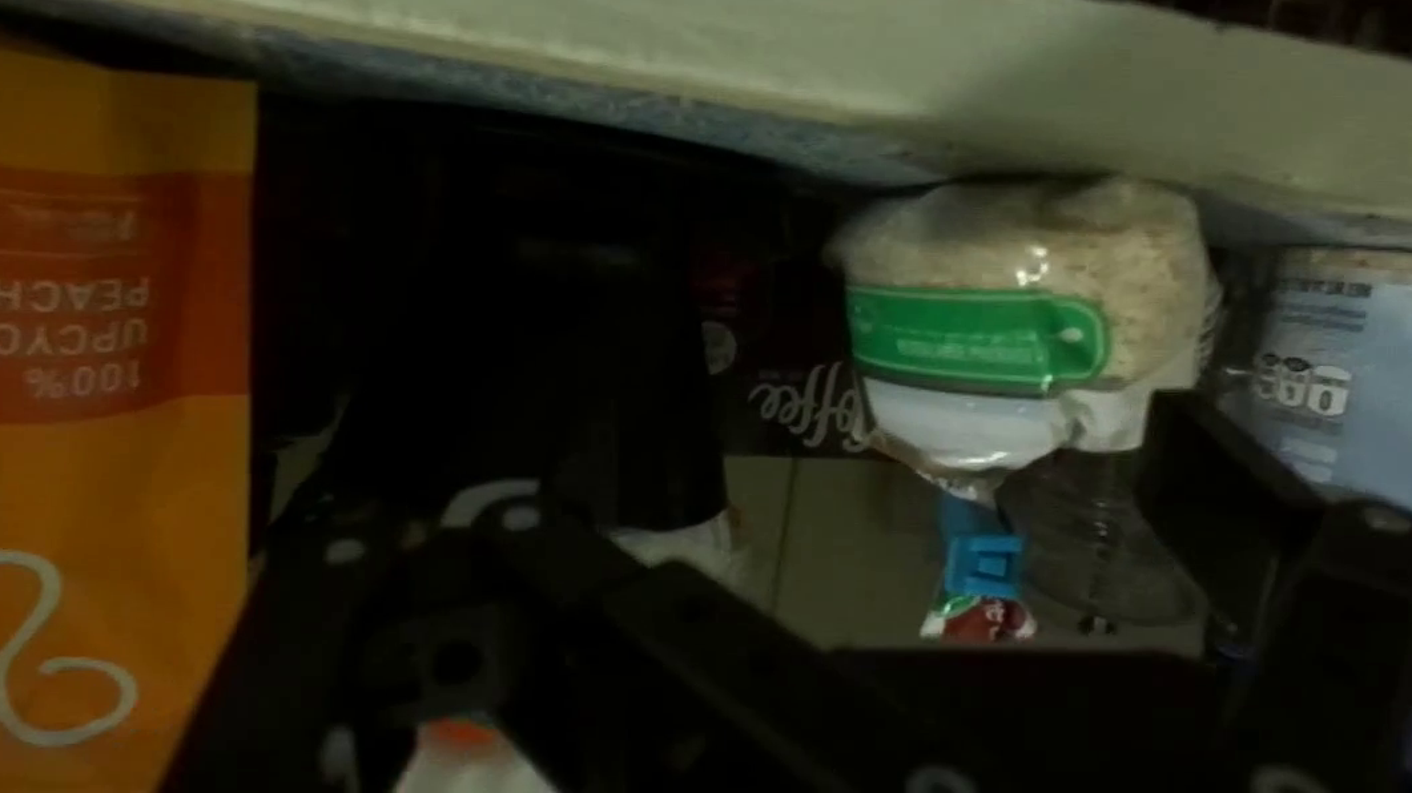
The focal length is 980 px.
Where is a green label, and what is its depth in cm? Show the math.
Pixel: (978, 341)
Endpoints: (977, 393), (979, 290)
Span in the image = sqrt((979 - 977)^2 + (393 - 290)^2) = 103 px
True span: about 2.0 cm
Distance = focal length * true span / span in the image = 980 * 2.0 / 103 = 19.0 cm
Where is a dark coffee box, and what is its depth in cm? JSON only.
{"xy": [792, 407], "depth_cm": 31.3}
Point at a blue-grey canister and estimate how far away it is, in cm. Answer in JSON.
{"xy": [1402, 381], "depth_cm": 22.6}
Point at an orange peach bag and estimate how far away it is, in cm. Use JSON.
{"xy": [31, 407], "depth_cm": 16.5}
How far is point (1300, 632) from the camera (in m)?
0.089
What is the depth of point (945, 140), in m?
0.148
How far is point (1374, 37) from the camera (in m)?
0.297
